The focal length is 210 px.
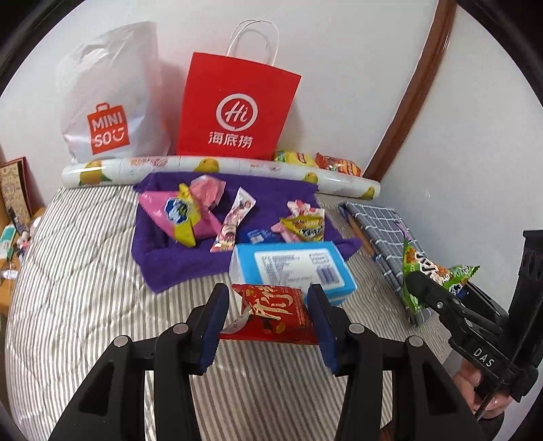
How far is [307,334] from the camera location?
0.107 metres

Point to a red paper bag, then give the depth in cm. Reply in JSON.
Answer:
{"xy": [238, 105], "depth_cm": 35.4}

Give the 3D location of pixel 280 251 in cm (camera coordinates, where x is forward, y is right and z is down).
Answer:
(26.3, 1.6, 2.0)

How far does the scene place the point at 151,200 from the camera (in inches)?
9.72

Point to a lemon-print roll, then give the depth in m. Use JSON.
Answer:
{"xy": [217, 166], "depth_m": 0.390}

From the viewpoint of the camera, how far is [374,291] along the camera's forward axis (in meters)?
0.346

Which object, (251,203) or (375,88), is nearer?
(251,203)

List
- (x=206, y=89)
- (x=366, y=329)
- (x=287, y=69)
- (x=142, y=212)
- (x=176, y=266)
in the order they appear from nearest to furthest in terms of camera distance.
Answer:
1. (x=366, y=329)
2. (x=176, y=266)
3. (x=142, y=212)
4. (x=206, y=89)
5. (x=287, y=69)

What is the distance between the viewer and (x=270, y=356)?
0.219 metres

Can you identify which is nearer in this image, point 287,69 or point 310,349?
point 310,349

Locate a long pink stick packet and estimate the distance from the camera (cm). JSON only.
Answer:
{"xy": [232, 221], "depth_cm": 32.4}

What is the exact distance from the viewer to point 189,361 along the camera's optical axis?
6.2 centimetres

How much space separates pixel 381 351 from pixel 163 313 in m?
0.234

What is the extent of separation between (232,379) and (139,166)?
0.379m

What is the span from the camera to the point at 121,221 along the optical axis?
11.26 inches

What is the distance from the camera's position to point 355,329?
75 millimetres

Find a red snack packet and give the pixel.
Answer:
(275, 314)

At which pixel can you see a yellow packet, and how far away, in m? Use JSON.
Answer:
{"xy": [304, 226], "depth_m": 0.312}

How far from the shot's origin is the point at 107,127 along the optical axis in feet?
0.879

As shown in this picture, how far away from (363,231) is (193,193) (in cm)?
36.7

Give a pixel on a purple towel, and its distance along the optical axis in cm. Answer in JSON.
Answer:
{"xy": [170, 258], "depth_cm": 23.3}

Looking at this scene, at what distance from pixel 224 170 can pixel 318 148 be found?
14.45 inches

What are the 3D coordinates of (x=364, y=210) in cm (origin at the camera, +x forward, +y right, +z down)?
(49.3, 25.0, -6.5)
